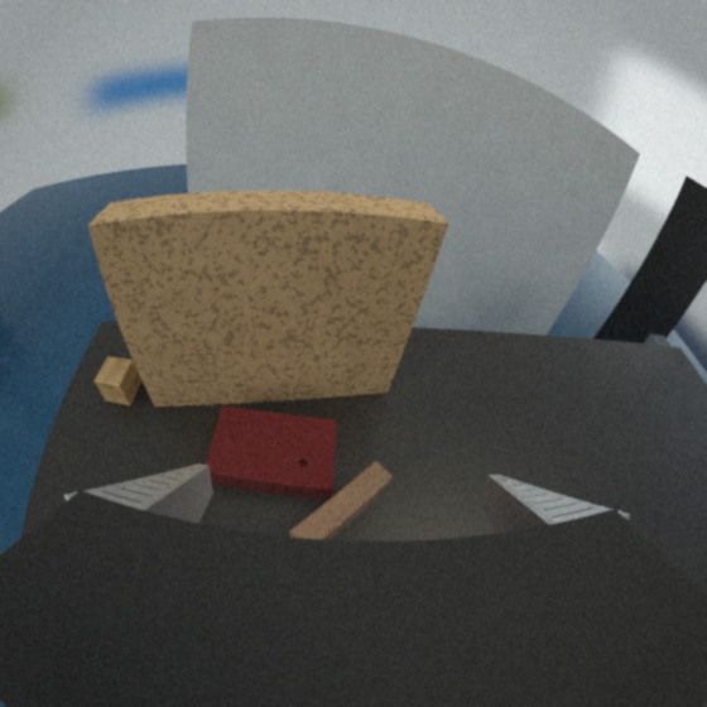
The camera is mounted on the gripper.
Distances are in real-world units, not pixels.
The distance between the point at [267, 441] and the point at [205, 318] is 0.075 metres.
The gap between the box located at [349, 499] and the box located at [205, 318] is 0.065 metres.
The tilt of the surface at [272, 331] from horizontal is 90 deg.
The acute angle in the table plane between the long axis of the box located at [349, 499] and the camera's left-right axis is 45 deg.
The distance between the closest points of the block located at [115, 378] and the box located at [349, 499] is 0.142 metres.
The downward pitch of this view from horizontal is 44 deg.
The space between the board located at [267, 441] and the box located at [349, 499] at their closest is 0.005 metres.
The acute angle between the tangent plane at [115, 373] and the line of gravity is 90 deg.
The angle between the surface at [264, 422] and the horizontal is 0 deg.
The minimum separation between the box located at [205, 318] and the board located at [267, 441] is 0.012 metres.
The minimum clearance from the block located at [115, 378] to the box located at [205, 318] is 0.015 metres.
